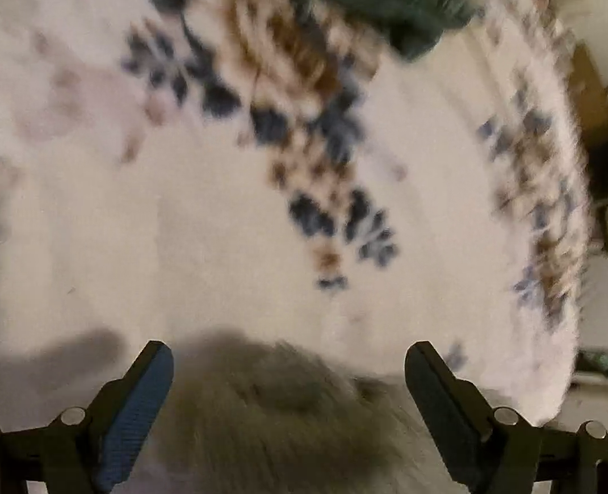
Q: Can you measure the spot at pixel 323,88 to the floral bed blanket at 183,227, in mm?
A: 119 millimetres
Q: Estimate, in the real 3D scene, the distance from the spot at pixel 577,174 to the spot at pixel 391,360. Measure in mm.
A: 686 millimetres
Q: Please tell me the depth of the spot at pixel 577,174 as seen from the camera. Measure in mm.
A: 571 millimetres
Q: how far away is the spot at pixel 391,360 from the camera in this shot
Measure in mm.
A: 211 millimetres
